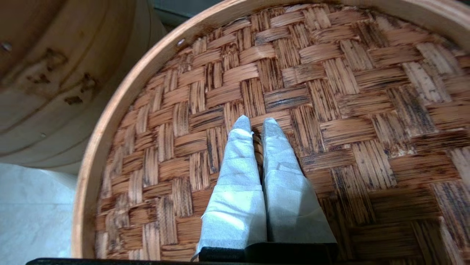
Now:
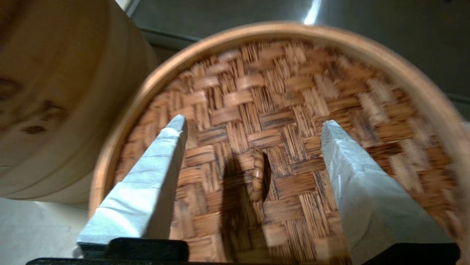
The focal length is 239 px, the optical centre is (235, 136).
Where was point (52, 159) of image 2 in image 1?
[83, 129]
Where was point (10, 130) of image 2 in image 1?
[53, 99]
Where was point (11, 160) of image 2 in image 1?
[49, 128]
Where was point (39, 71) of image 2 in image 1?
[82, 45]
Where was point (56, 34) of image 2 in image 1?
[97, 9]
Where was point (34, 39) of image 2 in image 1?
[81, 14]
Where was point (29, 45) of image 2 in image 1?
[77, 20]
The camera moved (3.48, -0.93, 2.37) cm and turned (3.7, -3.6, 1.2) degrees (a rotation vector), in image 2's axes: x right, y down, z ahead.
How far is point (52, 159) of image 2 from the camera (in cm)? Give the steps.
Match in image 1: (83, 129)
Lens distortion: small
Without the rotation = (83, 129) rotated by (-3.7, 3.6, -1.2) degrees = (103, 147)
Parallax in x = 103 − 52 = 51 px
Pixels from centre = 103 − 235 = -132 px
Depth = (focal length × move right − pixels from centre × move ahead) / parallax = (239 × 3.48 − (-132) × 2.37) / 51 = (831.72 − (-312.84)) / 51 = 1144.56 / 51 = 22.4 cm
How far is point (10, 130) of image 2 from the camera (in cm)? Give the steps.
Match in image 1: (53, 99)
Lens distortion: small
Without the rotation = (53, 99) rotated by (-3.7, 3.6, -1.2) degrees = (76, 119)
Parallax in x = 76 − 10 = 66 px
Pixels from centre = 76 − 235 = -159 px
Depth = (focal length × move right − pixels from centre × move ahead) / parallax = (239 × 3.48 − (-159) × 2.37) / 66 = (831.72 − (-376.83)) / 66 = 1208.55 / 66 = 18.3 cm
